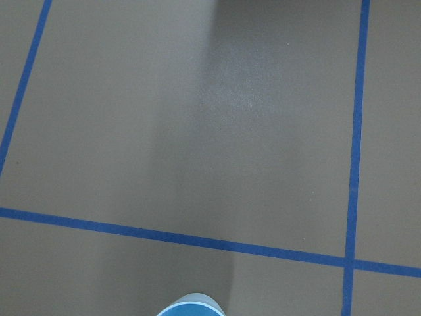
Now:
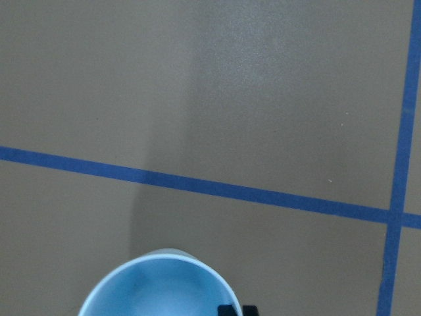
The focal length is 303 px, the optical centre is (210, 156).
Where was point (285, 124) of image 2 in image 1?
[272, 200]
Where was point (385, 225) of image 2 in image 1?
[343, 268]
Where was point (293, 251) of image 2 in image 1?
[281, 288]
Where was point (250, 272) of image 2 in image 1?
[252, 303]
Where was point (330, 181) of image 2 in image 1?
[304, 238]
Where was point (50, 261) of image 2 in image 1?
[113, 298]
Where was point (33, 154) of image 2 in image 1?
[102, 222]
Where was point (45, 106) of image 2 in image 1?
[111, 189]
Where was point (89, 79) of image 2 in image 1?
[140, 171]
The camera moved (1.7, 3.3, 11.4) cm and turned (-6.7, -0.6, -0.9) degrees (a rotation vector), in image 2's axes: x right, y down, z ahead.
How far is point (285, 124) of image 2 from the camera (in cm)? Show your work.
Match in image 1: (272, 200)
Lens distortion: small
With the camera's turn undone = (272, 200) rotated by (6.7, 0.6, 0.9) degrees = (274, 165)
Parallax in y = 165 - 124 = 41 px
Pixels from centre = 165 - 156 = 9 px
Depth = (focal length · move down - pixels from centre · move ahead) / parallax = (303 · 3.3 - 9 · 11.4) / 41 = (999.9 - 102.6) / 41 = 897.3 / 41 = 21.9 cm
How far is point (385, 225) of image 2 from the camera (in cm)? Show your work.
Match in image 1: (343, 268)
Lens distortion: small
With the camera's turn undone = (343, 268) rotated by (6.7, 0.6, 0.9) degrees = (341, 232)
Parallax in x = 341 - 385 = -44 px
Pixels from centre = 341 - 210 = 131 px
Depth = (focal length · move right - pixels from centre · move ahead) / parallax = (303 · 1.7 - 131 · 11.4) / (-44) = (515.1 - 1493.4) / (-44) = -978.3 / (-44) = 22.2 cm
